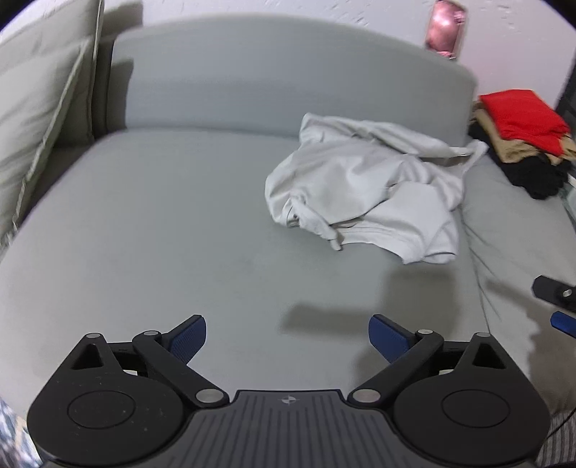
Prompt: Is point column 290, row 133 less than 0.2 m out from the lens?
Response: no

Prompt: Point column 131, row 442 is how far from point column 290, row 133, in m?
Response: 0.519 m

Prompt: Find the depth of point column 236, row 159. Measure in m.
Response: 0.415 m

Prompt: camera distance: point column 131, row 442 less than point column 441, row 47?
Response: yes

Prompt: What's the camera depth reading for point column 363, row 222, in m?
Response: 0.339 m

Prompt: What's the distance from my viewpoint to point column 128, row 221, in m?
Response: 0.319 m

